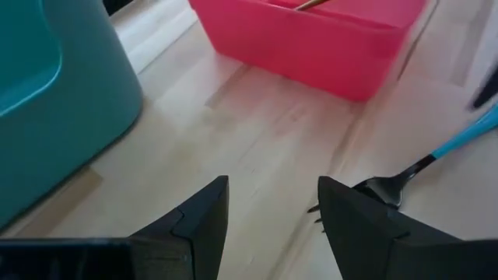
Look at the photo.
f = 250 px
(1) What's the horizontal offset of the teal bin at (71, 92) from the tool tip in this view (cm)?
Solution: left 12.6cm
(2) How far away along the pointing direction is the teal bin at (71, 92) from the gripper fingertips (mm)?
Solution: roughly 65mm
